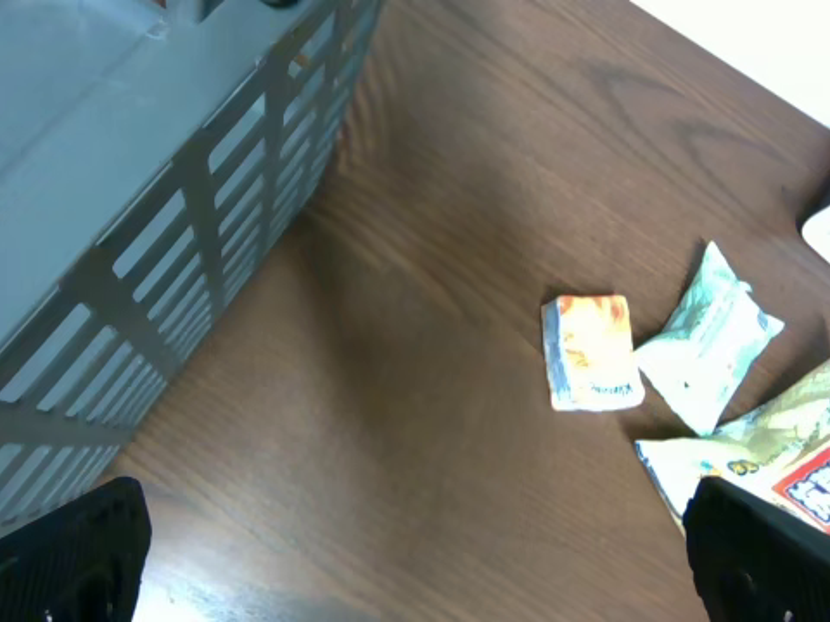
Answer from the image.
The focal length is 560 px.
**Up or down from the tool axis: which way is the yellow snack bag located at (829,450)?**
down

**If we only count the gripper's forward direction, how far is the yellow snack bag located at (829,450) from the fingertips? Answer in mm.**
about 196 millimeters

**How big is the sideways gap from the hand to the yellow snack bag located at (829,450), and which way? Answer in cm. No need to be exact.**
right 25 centimeters

